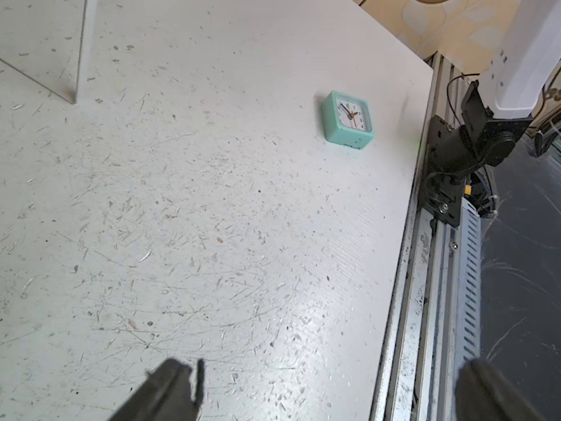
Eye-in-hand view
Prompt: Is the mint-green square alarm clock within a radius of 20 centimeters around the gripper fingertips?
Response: Nope

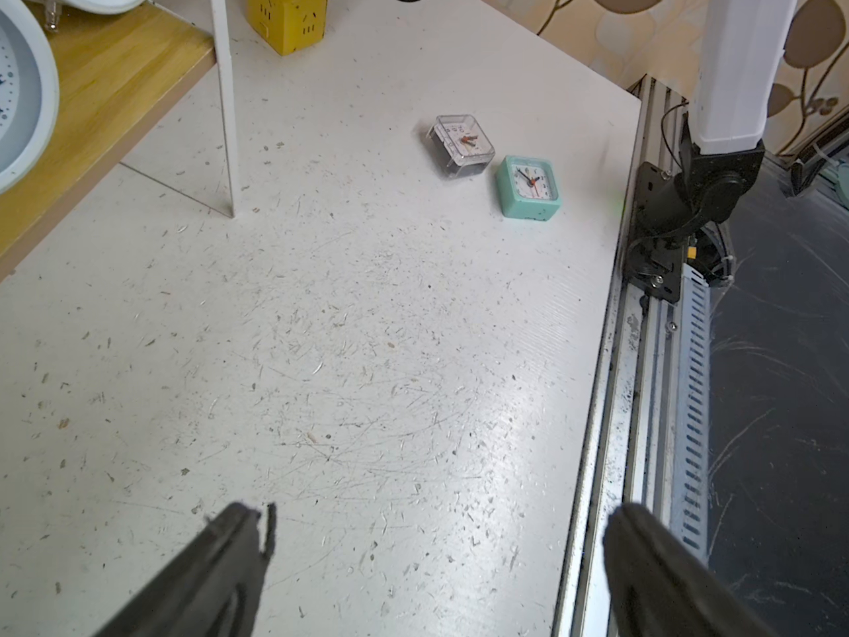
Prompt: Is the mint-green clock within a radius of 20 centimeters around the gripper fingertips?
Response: Nope

